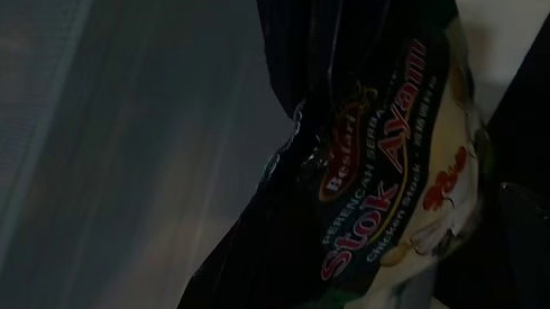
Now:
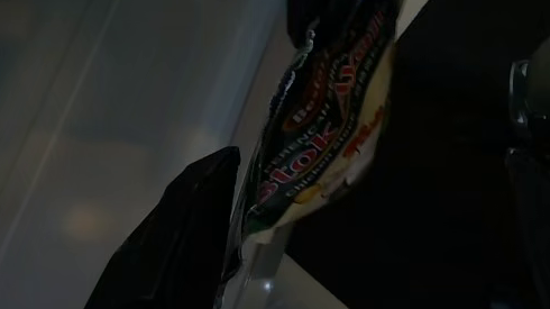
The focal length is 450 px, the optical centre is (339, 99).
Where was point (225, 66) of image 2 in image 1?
hidden
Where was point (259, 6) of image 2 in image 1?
hidden
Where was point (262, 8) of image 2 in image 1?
hidden
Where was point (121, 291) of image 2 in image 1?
on the gripper
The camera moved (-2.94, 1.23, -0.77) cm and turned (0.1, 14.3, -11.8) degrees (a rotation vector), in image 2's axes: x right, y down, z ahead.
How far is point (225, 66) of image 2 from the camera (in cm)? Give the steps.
Match in image 1: hidden, so can't triangulate
Depth ≈ 43.0 cm
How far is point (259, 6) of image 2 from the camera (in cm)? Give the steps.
Match in image 1: hidden, so can't triangulate
Depth ≈ 45.3 cm
